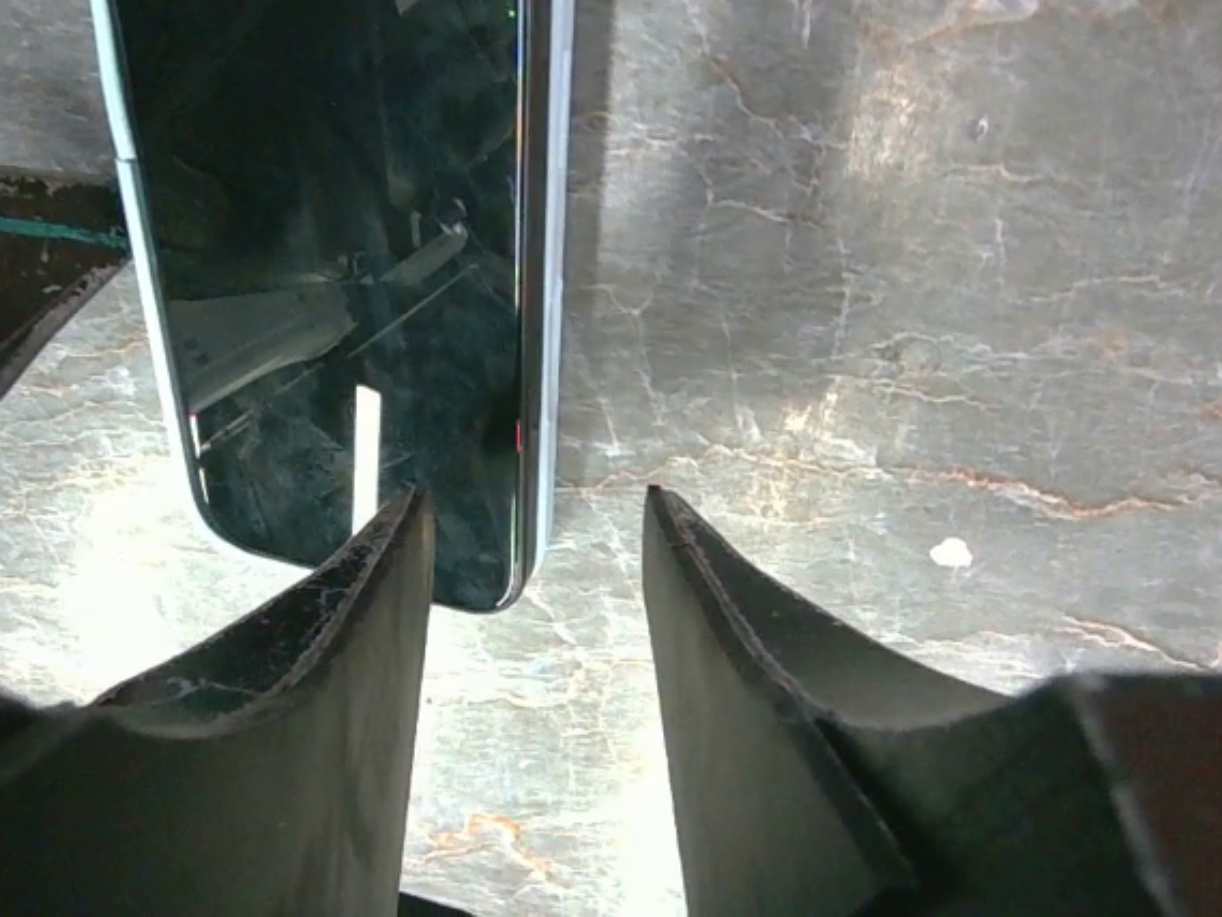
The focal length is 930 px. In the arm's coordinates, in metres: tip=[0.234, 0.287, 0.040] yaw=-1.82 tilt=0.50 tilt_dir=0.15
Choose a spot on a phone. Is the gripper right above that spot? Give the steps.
Phone: at (336, 20)
Going straight down, the gripper lands at: (567, 439)
Gap right in the picture ≈ -0.033 m
Gap up in the picture ≈ 0.073 m
Picture right, in the arm's axes = (cos(yaw), sin(yaw)) = (cos(-1.82), sin(-1.82)) = (-0.247, -0.969)
Picture up, in the arm's axes = (-sin(yaw), cos(yaw)) = (0.969, -0.247)
Move = gap right × picture right + gap up × picture up = -0.033 × (-0.247, -0.969) + 0.073 × (0.969, -0.247) = (0.079, 0.014) m
Target = tip + move = (0.234, 0.287) + (0.079, 0.014) = (0.313, 0.301) m
Distance to move = √(0.079² + 0.014²) = 0.080 m
Lined up (within 0.02 m)? 0.080 ≥ 0.02, so no
